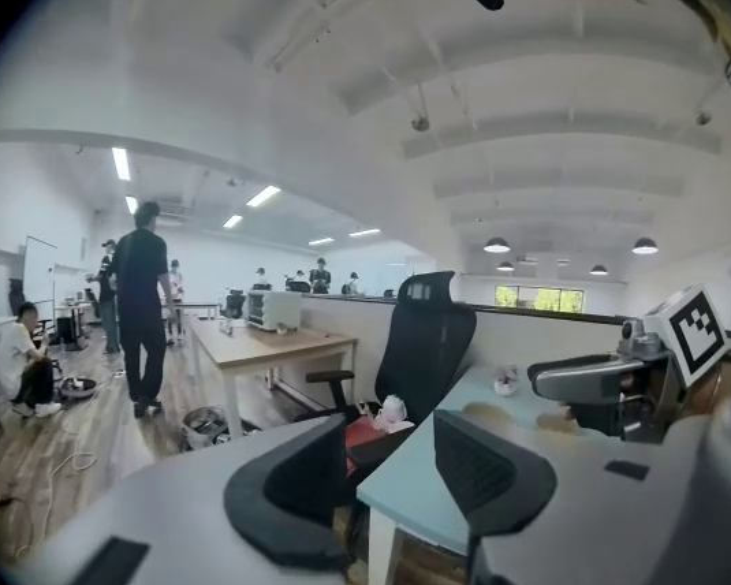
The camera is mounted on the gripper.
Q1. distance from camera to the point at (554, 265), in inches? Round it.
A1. Depth: 170 in.

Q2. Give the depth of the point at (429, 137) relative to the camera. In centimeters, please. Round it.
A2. Maybe 298 cm.

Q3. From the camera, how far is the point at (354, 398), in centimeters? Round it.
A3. 130 cm.

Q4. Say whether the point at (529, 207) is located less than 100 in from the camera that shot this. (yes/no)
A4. No.

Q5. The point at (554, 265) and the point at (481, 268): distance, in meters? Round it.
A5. Roughly 2.13 m in a straight line.

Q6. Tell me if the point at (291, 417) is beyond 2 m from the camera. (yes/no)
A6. No.

